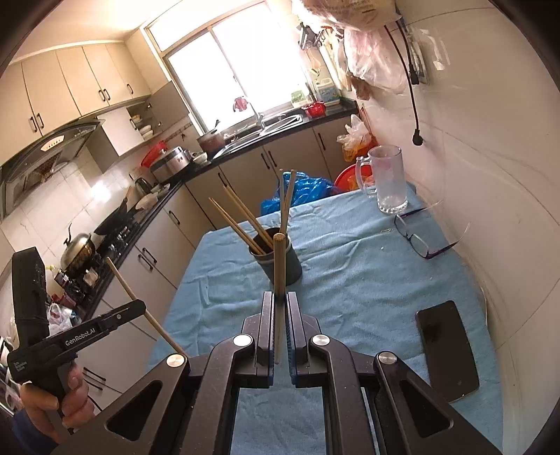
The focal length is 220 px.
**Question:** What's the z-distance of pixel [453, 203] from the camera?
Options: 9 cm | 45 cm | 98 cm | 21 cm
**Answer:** 45 cm

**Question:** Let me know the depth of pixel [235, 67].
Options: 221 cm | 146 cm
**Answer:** 146 cm

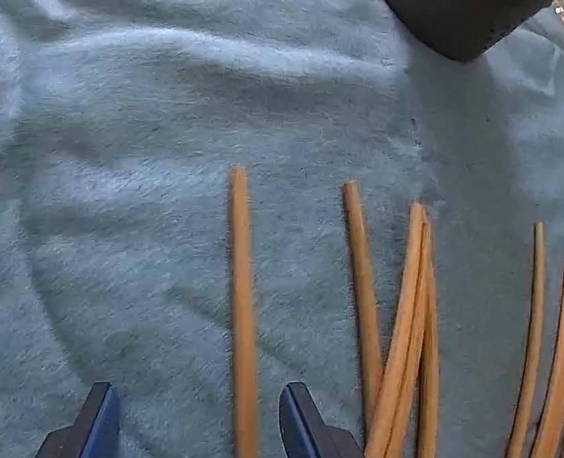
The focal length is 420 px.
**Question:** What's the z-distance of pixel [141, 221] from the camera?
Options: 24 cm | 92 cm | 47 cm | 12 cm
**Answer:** 12 cm

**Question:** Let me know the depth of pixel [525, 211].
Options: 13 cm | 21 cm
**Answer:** 21 cm

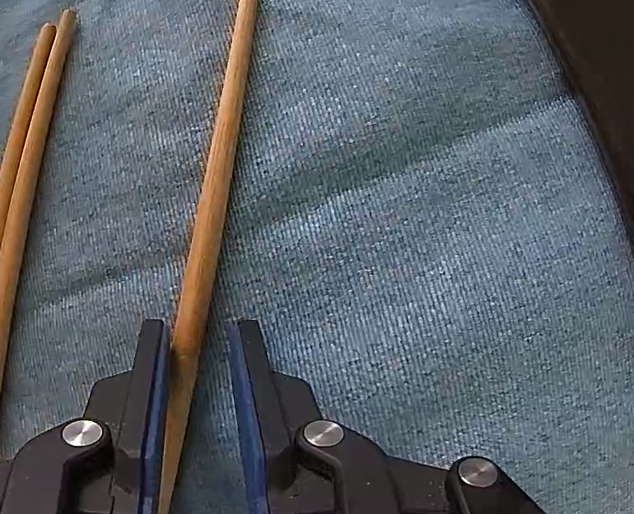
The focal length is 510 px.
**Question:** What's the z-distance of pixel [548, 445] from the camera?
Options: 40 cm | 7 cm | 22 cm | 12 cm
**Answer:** 12 cm

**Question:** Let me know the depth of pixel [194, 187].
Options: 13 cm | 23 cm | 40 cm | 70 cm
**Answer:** 13 cm

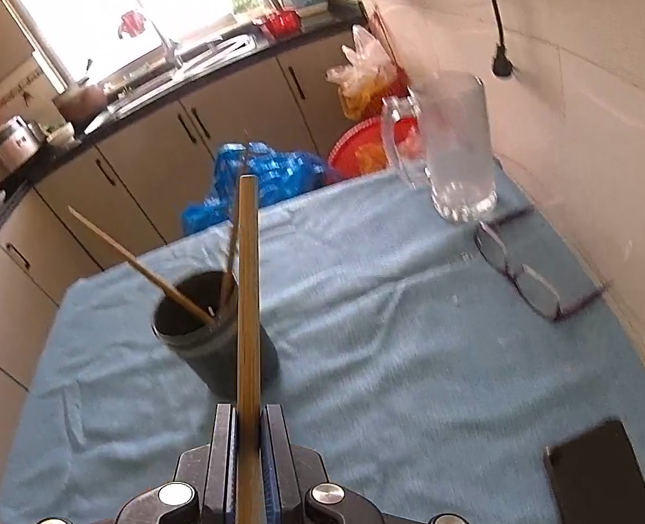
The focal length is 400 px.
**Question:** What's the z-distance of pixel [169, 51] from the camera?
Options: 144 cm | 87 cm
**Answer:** 144 cm

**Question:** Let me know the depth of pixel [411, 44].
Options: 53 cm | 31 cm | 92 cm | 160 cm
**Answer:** 92 cm

